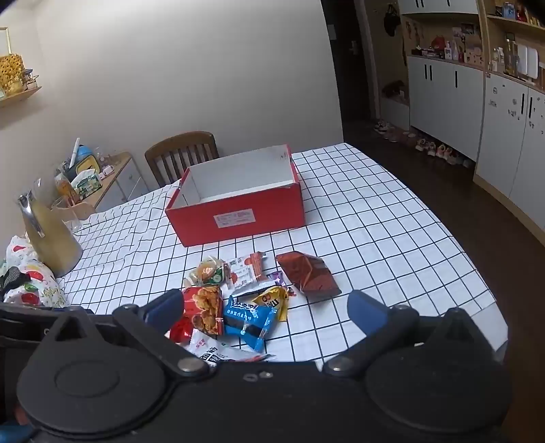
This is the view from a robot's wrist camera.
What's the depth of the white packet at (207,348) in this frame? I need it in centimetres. Approx. 32.6cm.
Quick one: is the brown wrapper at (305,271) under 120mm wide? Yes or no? Yes.
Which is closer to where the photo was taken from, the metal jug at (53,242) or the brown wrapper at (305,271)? The brown wrapper.
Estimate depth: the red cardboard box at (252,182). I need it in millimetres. Approx. 682mm.
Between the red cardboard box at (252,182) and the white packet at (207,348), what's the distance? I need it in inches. Approx. 18.4in.
